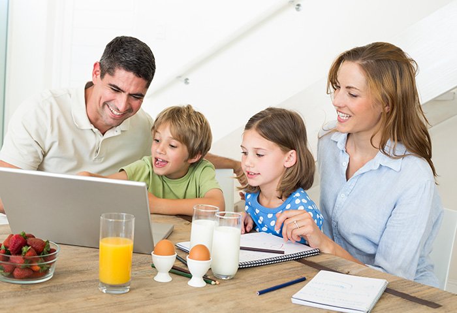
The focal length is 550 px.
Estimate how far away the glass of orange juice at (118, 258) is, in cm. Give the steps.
Opposite edges: (117, 212), (114, 293)
Actual span ≈ 17.1 cm
Apparent span = sqrt((117 - 114)^2 + (293 - 212)^2) = 81 px
Depth = focal length * actual span / apparent span = 550 * 17.1 / 81 = 116.1 cm
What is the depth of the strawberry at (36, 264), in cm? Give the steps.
Opposite edges: (35, 256), (35, 272)
Actual span ≈ 3.4 cm
Apparent span = 272 - 256 = 16 px
Depth = focal length * actual span / apparent span = 550 * 3.4 / 16 = 116.9 cm
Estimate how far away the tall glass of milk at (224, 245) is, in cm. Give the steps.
Opposite edges: (229, 212), (223, 279)
Actual span ≈ 15.9 cm
Apparent span = sqrt((229 - 223)^2 + (279 - 212)^2) = 67 px
Depth = focal length * actual span / apparent span = 550 * 15.9 / 67 = 130.5 cm
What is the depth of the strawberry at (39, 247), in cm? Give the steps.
Opposite edges: (27, 243), (49, 243)
Actual span ≈ 4.9 cm
Apparent span = 49 - 27 = 22 px
Depth = focal length * actual span / apparent span = 550 * 4.9 / 22 = 122.5 cm
